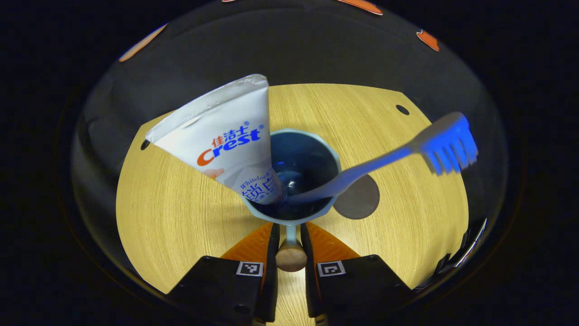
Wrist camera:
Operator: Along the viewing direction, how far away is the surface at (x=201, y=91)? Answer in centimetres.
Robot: Somewhere near 25.0 cm.
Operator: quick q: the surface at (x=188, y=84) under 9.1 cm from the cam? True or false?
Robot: False
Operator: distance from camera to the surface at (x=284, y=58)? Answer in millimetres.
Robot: It's roughly 217 mm from the lens.
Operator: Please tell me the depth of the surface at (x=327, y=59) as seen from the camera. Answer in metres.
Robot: It's roughly 0.224 m from the lens.
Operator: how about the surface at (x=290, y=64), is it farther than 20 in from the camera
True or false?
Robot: False
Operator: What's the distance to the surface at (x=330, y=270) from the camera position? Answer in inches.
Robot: Approximately 2.3 in.
